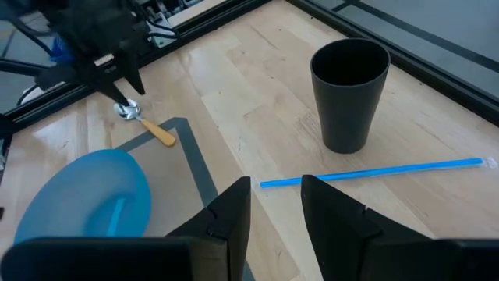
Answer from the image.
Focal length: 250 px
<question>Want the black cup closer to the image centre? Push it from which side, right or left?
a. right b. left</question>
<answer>a. right</answer>
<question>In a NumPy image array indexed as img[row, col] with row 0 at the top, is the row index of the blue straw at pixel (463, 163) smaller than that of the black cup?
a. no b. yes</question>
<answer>a. no</answer>
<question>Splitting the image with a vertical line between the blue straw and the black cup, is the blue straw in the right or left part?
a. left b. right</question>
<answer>b. right</answer>
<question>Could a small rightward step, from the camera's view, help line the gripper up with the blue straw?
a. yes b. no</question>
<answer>a. yes</answer>
